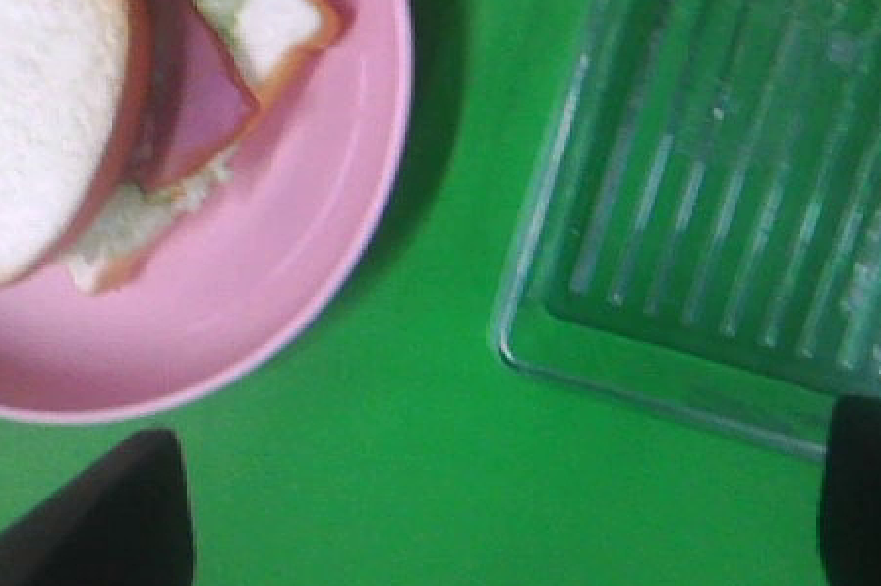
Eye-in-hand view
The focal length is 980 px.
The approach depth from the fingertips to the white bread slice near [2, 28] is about 6.1 inches.
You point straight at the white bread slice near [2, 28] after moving 4.7 inches to the left and 1.2 inches up.
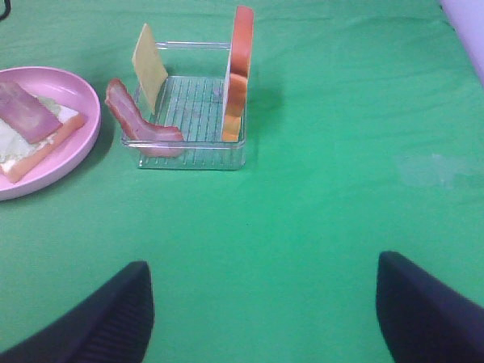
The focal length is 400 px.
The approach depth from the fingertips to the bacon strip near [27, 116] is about 14.3 inches.
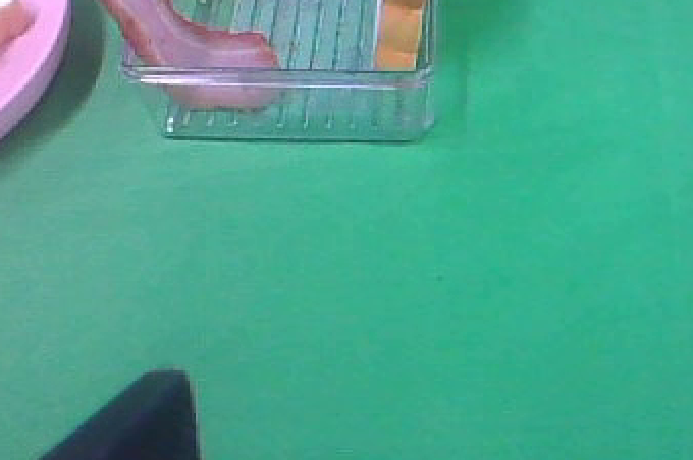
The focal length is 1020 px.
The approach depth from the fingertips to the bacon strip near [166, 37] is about 13.6 inches.
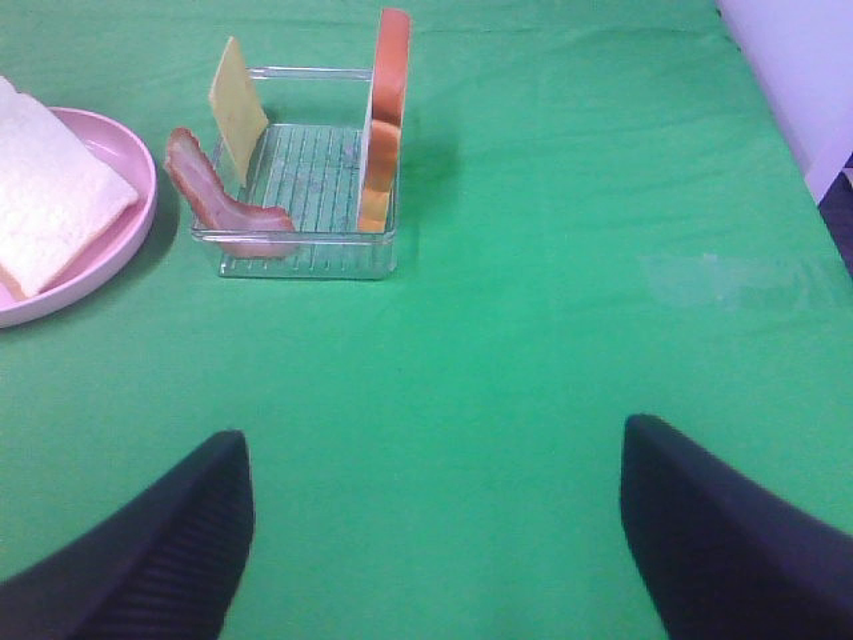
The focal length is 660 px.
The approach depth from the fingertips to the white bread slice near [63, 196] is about 14.7 inches.
